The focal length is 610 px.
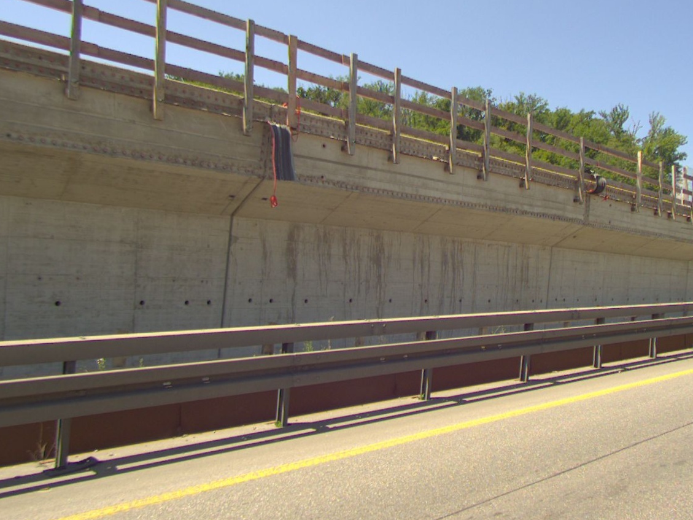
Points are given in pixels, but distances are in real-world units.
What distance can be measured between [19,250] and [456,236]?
9.14 meters

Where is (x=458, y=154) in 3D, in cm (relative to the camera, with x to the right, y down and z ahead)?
(237, -214, 1278)

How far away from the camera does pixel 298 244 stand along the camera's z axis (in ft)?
38.0

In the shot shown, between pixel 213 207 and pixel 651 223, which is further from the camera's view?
pixel 651 223

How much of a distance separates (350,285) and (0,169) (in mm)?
6439

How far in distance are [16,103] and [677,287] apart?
73.2ft

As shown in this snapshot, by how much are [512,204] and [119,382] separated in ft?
30.1

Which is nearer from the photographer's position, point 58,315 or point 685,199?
point 58,315

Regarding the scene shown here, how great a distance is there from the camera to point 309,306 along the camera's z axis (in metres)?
11.8

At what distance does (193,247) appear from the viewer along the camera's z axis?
10.3 m

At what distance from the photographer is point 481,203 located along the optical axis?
13.3 meters

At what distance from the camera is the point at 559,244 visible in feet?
56.2

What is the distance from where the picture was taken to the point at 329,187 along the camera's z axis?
10.7 m

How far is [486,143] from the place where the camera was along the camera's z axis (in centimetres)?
1313

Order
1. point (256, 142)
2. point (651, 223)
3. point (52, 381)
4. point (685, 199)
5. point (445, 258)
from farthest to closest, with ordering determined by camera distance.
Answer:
1. point (685, 199)
2. point (651, 223)
3. point (445, 258)
4. point (256, 142)
5. point (52, 381)

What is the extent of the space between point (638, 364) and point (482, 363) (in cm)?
297

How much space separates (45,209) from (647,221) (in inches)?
655

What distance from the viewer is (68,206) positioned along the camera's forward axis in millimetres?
9077

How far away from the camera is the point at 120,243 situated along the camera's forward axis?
9553mm

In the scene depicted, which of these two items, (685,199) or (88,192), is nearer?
(88,192)

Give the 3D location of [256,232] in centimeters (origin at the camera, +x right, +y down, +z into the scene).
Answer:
(-161, -47, 1102)

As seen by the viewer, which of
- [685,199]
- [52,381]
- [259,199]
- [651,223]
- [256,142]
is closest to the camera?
[52,381]

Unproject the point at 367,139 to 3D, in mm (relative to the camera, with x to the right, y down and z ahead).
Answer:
(392, -2133, 11194)
